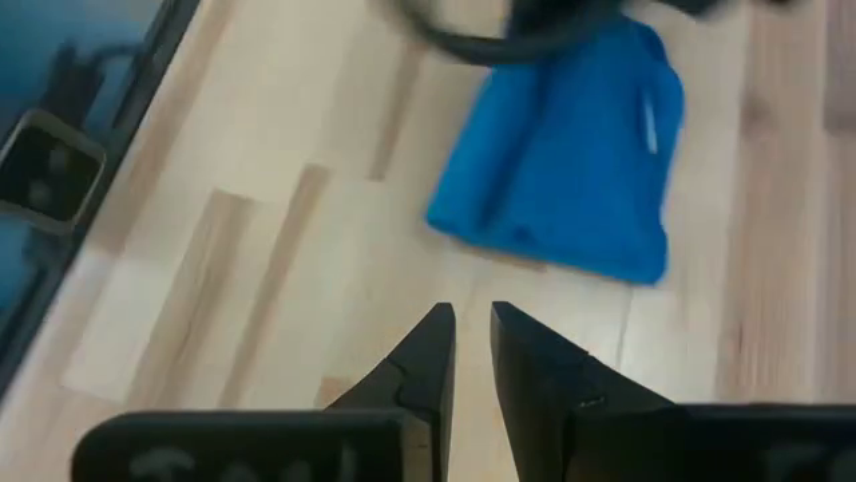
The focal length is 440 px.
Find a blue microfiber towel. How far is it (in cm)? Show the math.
Pixel: (551, 189)
Endpoints: (473, 112), (671, 159)
Apparent span = sqrt((671 - 473)**2 + (159 - 112)**2) = 204 px
True span ~ 10.5 cm
Depth = focal length * true span / apparent span = 440 * 10.5 / 204 = 22.6 cm
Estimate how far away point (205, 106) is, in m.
0.246
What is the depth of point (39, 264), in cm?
21.3
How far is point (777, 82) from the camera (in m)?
0.242
